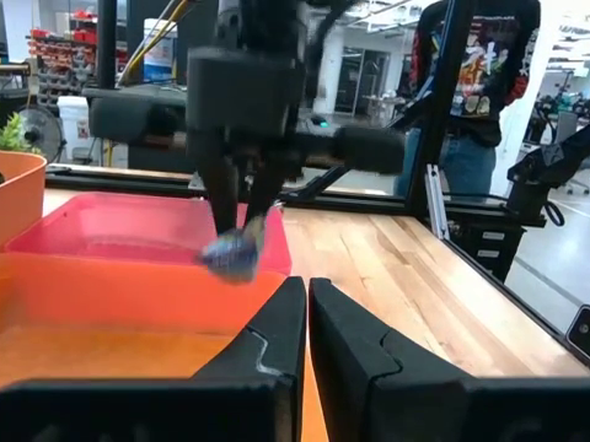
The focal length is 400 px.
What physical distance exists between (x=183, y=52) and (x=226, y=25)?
113.6 centimetres

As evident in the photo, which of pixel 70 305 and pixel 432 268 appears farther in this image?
pixel 432 268

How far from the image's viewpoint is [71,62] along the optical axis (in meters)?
3.382

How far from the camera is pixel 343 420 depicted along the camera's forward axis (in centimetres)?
7.3

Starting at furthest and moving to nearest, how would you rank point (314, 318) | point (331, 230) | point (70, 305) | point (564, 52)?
point (564, 52) > point (331, 230) > point (70, 305) > point (314, 318)

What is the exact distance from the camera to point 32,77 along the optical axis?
3.356 meters

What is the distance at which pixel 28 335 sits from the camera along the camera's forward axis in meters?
0.327

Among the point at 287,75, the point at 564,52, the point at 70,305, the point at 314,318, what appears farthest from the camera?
the point at 564,52

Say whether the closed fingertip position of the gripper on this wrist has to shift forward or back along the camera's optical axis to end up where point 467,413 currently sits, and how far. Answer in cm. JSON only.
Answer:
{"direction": "back", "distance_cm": 7.3}

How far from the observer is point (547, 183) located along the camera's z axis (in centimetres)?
76.7

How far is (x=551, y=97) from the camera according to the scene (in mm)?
3992

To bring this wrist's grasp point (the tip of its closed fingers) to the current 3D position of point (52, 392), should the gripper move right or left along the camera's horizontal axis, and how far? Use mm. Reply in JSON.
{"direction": "left", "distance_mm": 24}

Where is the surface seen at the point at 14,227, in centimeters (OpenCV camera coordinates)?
(-25.7, 0.6, 34.6)

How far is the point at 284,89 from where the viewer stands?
215 millimetres

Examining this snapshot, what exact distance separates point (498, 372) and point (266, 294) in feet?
0.753

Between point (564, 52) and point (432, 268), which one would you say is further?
point (564, 52)

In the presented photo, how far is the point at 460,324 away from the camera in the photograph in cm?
44.5

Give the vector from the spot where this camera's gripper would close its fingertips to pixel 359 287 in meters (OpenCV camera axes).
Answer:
(0.075, 0.062, 0.383)

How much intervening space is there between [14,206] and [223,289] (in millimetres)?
203

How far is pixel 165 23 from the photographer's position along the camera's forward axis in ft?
3.779

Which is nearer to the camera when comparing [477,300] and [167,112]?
[167,112]

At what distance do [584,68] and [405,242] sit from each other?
14.134 feet

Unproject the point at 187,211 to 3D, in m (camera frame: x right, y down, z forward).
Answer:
(-0.140, -0.012, 0.508)

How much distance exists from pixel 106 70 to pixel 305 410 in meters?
1.015

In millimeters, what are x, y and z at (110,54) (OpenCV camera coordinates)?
(-479, -431, 999)

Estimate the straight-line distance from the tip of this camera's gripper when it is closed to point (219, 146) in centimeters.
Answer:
14.6

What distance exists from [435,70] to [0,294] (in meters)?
0.704
